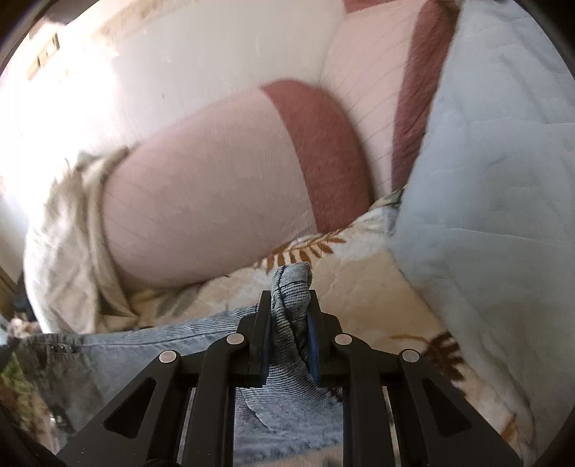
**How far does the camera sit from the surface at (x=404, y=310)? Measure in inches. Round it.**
Depth: 8 inches.

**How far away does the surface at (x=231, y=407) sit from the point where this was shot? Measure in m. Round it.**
Estimated at 0.05 metres.

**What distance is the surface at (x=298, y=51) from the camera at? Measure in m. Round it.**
0.37 metres.

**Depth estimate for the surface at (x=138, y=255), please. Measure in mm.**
Roughly 293 millimetres from the viewpoint.

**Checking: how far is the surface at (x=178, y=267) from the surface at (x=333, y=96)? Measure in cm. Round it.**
My estimate is 41 centimetres.

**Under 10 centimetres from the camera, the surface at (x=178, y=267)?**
No.

